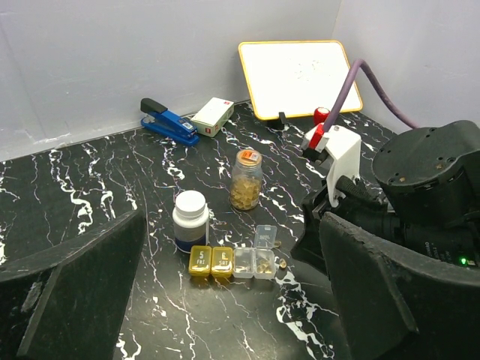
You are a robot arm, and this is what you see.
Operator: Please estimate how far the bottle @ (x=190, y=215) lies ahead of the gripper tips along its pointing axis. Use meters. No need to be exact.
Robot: 0.13 m.
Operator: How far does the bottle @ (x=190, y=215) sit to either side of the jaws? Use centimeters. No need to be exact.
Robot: Left 6 cm.
